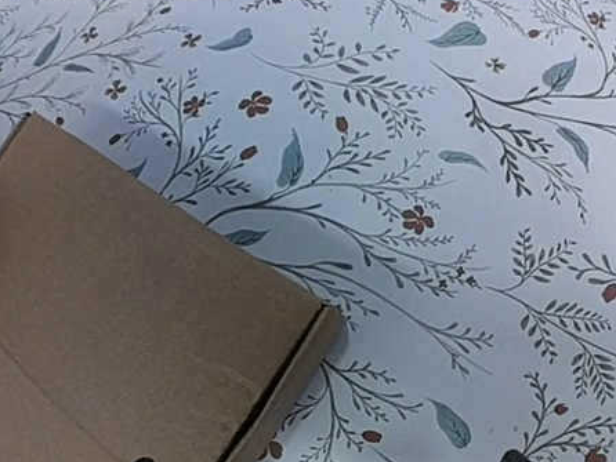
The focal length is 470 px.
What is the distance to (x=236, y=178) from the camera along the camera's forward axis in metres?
0.233

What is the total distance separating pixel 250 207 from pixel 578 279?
16.1 cm

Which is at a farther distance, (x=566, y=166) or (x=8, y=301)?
(x=566, y=166)

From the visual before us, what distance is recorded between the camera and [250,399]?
0.511 ft

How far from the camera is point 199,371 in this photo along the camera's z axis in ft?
0.526

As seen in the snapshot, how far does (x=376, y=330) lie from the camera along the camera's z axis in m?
0.203

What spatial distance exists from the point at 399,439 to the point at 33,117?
0.751 feet

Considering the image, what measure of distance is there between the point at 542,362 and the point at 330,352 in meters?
0.096

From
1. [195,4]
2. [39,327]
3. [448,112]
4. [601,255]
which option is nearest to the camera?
[39,327]

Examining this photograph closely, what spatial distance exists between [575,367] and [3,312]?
25.9cm

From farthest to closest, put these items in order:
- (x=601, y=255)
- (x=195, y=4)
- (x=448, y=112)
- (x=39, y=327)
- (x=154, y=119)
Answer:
(x=195, y=4)
(x=154, y=119)
(x=448, y=112)
(x=601, y=255)
(x=39, y=327)

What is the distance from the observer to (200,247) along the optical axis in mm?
173

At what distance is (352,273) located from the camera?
0.212m

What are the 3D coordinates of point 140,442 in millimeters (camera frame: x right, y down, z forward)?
(-63, 78, 156)

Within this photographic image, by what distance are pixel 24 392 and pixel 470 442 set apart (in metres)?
0.193

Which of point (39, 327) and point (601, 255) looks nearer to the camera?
point (39, 327)

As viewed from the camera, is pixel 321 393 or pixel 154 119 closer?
pixel 321 393

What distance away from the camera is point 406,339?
0.655 ft

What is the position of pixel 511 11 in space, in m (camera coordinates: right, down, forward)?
(0.121, -0.132, 0.244)

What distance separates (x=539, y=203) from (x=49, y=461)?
24.9cm

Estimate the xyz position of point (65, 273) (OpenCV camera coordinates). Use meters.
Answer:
(-0.101, 0.017, 0.178)

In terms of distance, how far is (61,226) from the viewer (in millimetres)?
184

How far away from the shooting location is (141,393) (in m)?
0.161
